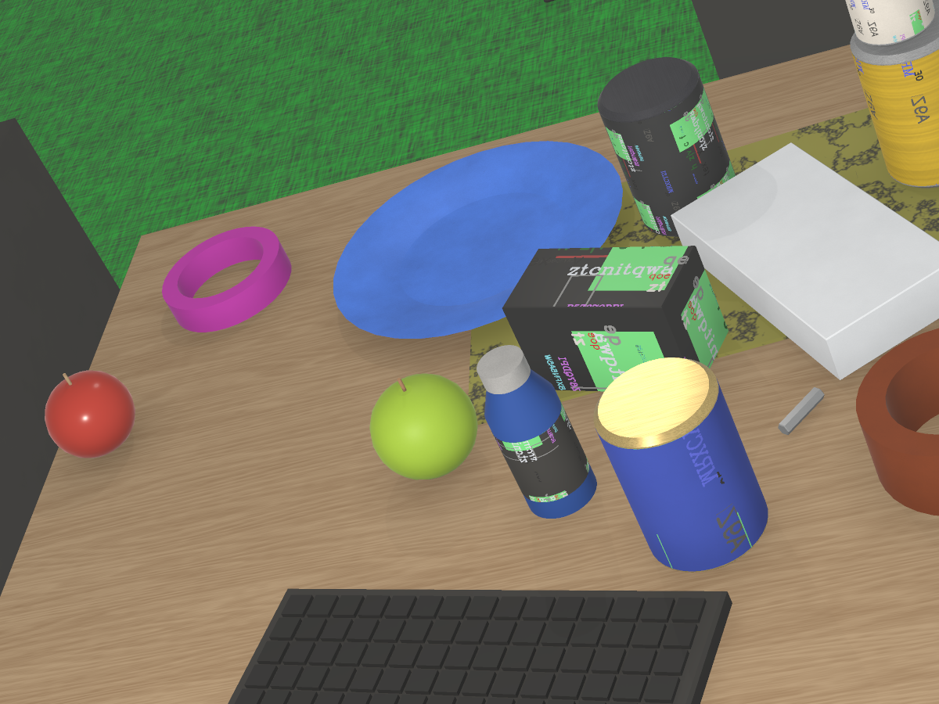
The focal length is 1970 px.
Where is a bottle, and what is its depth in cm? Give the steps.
Location: (534, 435)
Edge pixels: (493, 348), (572, 513)
Apparent span = sqrt((572 - 493)**2 + (513 - 348)**2) = 183 px
Actual span ~ 11.9 cm
Depth = focal length * actual span / apparent span = 1970 * 11.9 / 183 = 128.1 cm
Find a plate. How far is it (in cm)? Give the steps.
Location: (472, 237)
Edge pixels: (355, 324), (592, 151)
Apparent span = sqrt((592 - 355)**2 + (324 - 151)**2) = 293 px
Actual span ~ 23.1 cm
Depth = focal length * actual span / apparent span = 1970 * 23.1 / 293 = 155.3 cm
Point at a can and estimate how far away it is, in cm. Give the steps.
Location: (681, 464)
Edge pixels: (640, 365), (721, 566)
Apparent span = sqrt((721 - 640)**2 + (566 - 365)**2) = 217 px
Actual span ~ 12.6 cm
Depth = focal length * actual span / apparent span = 1970 * 12.6 / 217 = 114.4 cm
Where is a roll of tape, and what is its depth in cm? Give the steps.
Location: (235, 297)
Edge pixels: (172, 311), (282, 246)
Apparent span = sqrt((282 - 172)**2 + (311 - 246)**2) = 128 px
Actual span ~ 10.1 cm
Depth = focal length * actual span / apparent span = 1970 * 10.1 / 128 = 155.4 cm
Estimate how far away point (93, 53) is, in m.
3.899
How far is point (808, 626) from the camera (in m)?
1.088
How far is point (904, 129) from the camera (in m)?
1.316
